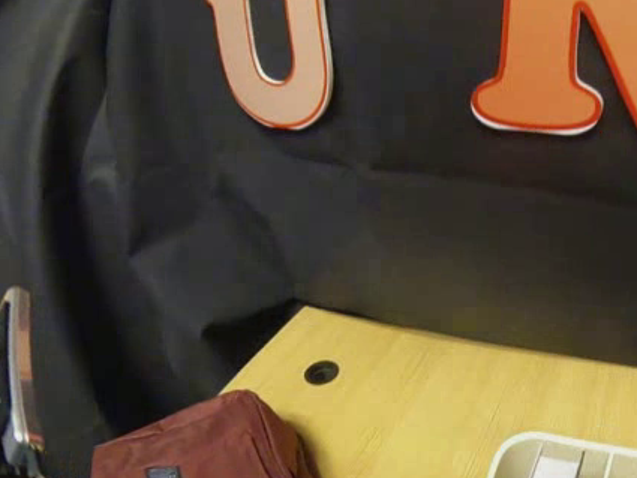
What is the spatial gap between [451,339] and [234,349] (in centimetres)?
41.6

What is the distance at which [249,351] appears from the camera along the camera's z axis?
0.892 m

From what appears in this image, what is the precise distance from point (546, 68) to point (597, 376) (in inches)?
18.00

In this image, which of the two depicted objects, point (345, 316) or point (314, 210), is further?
point (345, 316)

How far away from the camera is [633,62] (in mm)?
296

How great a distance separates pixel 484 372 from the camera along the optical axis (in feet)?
2.008

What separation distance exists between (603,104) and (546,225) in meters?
0.167

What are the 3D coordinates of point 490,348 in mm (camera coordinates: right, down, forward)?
(249, 182, 653)

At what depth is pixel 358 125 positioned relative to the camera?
1.743 ft

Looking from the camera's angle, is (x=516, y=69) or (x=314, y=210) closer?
(x=516, y=69)

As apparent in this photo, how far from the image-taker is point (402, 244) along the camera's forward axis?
0.611 m

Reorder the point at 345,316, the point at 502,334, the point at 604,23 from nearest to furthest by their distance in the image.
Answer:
the point at 604,23 → the point at 502,334 → the point at 345,316

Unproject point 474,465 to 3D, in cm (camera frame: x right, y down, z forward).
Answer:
(16.1, 29.3, 47.3)

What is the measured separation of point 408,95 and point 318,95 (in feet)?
0.396

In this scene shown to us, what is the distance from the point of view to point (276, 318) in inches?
36.39

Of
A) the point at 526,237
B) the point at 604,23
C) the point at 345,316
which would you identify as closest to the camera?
the point at 604,23

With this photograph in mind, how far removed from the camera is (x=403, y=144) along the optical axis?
0.506 metres

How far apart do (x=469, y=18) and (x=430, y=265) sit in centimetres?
35.1

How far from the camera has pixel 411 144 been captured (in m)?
0.500

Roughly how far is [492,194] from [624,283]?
0.183 m

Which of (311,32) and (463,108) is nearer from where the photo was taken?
(463,108)

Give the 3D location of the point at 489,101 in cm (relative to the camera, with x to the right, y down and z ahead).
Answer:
(14.1, -14.6, 40.6)

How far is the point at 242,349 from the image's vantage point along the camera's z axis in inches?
35.09
